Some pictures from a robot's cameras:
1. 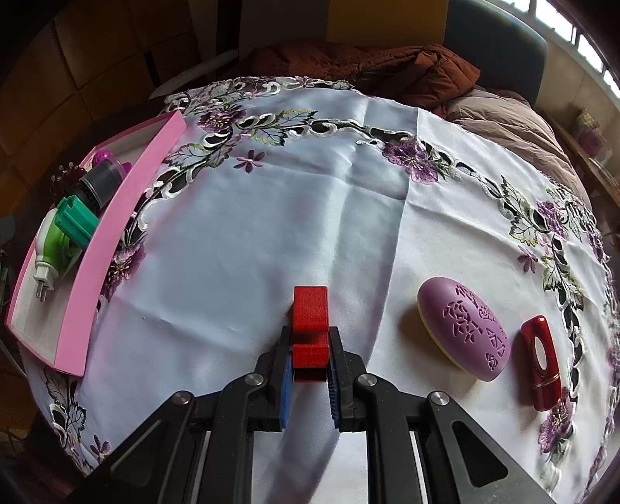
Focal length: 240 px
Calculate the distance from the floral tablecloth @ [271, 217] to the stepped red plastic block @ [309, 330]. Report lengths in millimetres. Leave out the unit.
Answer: 92
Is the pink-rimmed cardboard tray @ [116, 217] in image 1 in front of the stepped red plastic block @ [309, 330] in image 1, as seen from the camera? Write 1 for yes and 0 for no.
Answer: 0
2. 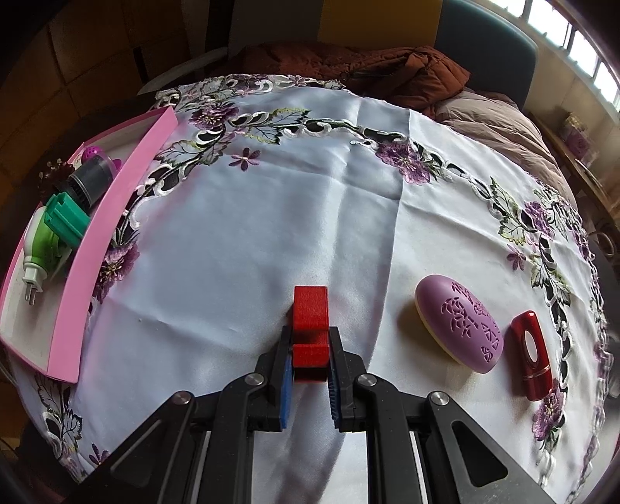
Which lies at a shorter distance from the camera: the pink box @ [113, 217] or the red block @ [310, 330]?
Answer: red block
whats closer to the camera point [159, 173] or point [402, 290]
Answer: point [402, 290]
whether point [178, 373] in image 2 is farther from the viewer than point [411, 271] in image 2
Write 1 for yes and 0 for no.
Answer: 0
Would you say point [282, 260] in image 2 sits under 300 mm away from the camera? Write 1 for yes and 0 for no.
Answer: 1
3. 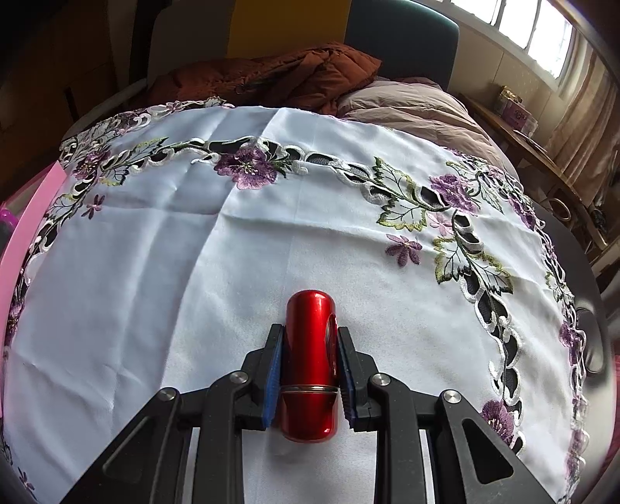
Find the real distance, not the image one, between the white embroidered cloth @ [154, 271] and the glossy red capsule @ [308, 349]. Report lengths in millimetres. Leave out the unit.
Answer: 106
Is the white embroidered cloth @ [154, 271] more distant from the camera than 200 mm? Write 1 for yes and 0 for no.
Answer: 0
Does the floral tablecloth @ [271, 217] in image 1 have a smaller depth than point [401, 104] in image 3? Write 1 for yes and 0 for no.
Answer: 1
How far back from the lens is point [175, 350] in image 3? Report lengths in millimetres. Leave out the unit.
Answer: 107
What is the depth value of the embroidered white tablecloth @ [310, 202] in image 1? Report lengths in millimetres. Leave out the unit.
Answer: 169
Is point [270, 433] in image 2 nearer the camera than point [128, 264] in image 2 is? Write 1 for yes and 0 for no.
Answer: 1
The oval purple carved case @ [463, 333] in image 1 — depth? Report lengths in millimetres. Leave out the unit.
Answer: 103
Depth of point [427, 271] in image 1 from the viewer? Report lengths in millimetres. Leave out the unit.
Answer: 145
